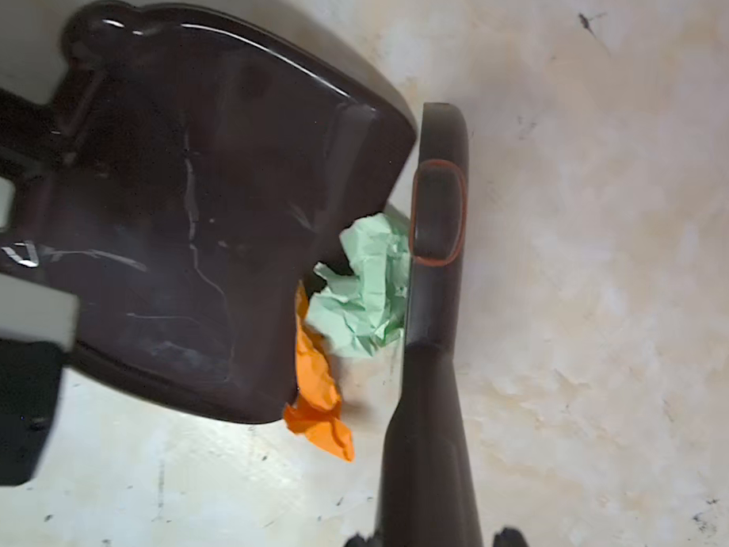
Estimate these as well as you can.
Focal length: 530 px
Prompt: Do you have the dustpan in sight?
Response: yes

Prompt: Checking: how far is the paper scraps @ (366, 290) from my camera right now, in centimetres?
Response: 27.4 cm

